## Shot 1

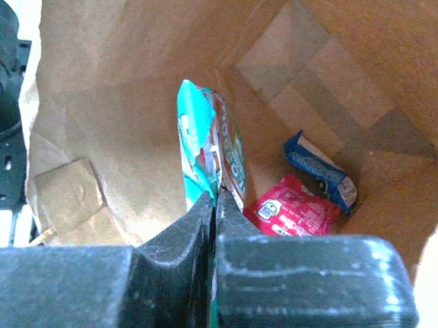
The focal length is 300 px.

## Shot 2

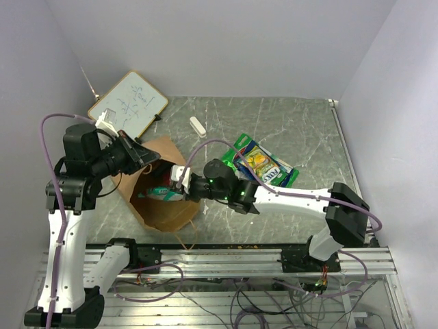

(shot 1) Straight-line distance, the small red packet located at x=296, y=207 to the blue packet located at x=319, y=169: 55 mm.
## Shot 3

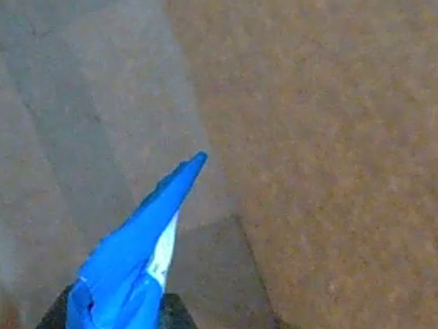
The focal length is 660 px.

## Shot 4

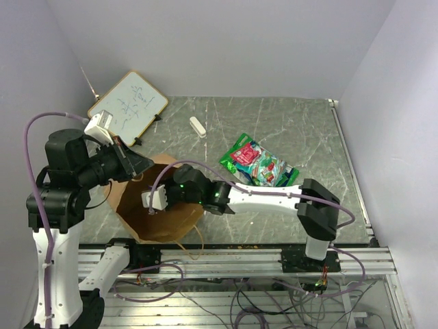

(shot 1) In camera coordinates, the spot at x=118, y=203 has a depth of 241 mm.
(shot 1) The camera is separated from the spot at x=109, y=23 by 209 mm.
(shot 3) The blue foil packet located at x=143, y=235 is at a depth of 122 mm.
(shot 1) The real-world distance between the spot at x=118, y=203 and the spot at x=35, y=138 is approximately 75 mm.
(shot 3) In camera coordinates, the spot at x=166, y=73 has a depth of 341 mm.
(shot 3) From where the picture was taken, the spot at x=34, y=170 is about 325 mm away.
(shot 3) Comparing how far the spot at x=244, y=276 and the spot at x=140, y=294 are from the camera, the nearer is the spot at x=140, y=294.
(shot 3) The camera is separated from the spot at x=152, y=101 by 342 mm.
